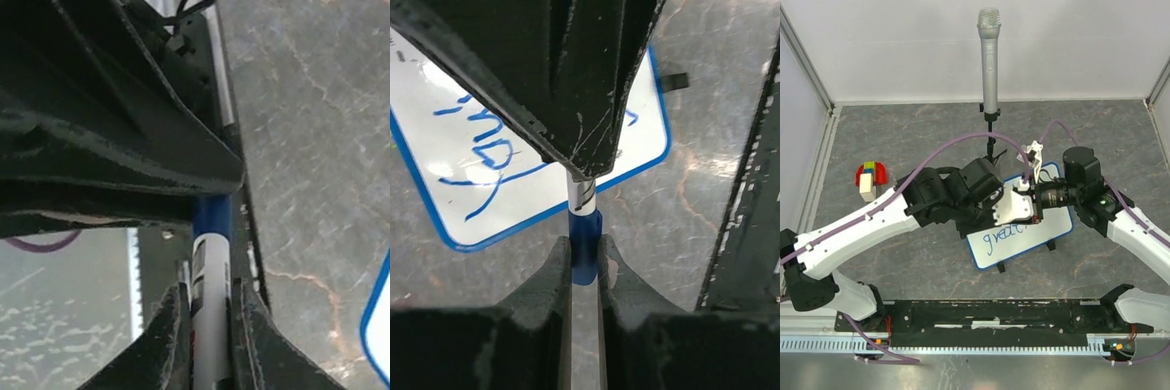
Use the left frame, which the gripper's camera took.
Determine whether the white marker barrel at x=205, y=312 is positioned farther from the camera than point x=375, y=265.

No

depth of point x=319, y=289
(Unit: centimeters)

It's 39.8 centimeters away.

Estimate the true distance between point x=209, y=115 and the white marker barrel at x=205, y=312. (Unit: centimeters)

~41.7 centimeters

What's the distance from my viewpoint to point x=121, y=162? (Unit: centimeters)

Approximately 13.9 centimeters.

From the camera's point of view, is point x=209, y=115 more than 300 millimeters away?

Yes

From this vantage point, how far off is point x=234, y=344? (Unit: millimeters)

It's about 102 millimeters away.

